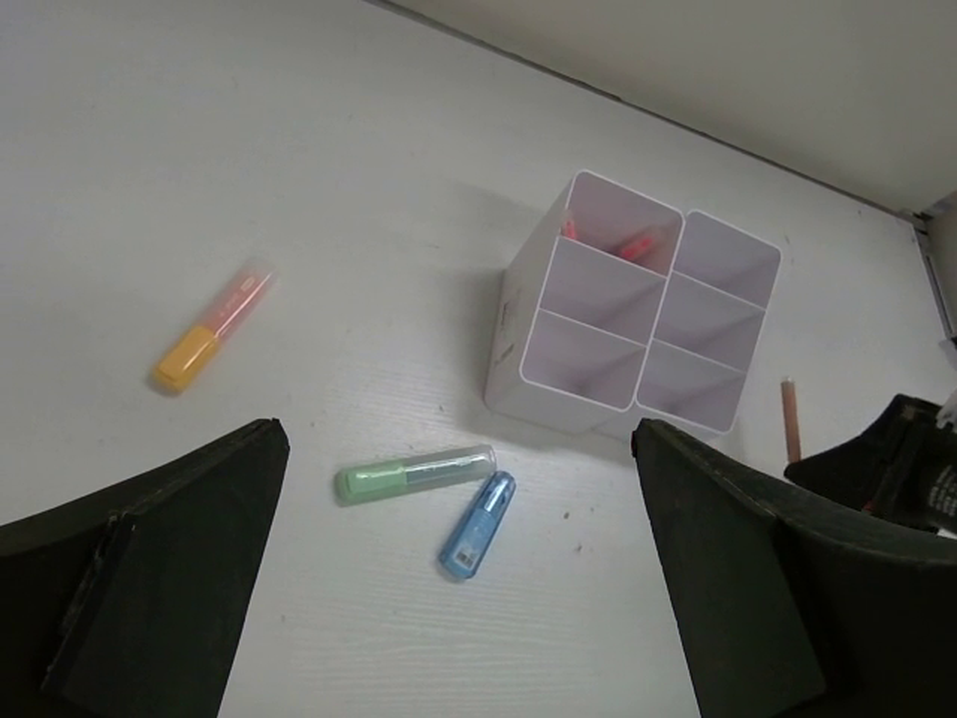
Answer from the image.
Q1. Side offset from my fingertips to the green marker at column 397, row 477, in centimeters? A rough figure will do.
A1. 5 cm to the left, roughly.

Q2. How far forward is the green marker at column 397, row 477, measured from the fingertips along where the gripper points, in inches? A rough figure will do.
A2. Something like 5 in.

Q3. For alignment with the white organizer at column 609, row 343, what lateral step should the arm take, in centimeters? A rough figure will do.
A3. Approximately 10 cm to the right.

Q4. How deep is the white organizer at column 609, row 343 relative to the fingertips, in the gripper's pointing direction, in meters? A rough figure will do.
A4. The white organizer at column 609, row 343: 0.21 m.

